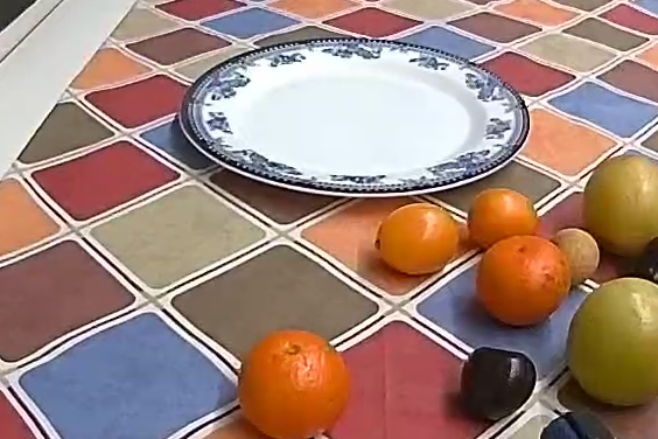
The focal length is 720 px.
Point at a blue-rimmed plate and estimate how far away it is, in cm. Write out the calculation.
Pixel: (317, 117)
Opposite edges: (181, 116), (527, 116)
Size in pixels = 527 − 181 = 346 px
Real size ≈ 22.0 cm
Depth = focal length × real size / size in pixels = 720 × 22.0 / 346 = 45.8 cm
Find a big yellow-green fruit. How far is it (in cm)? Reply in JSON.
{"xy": [629, 327], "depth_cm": 23.7}
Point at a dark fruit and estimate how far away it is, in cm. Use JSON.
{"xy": [498, 380], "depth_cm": 24.6}
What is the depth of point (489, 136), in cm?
41.6
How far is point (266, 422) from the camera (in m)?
0.243
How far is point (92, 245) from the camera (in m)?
0.363
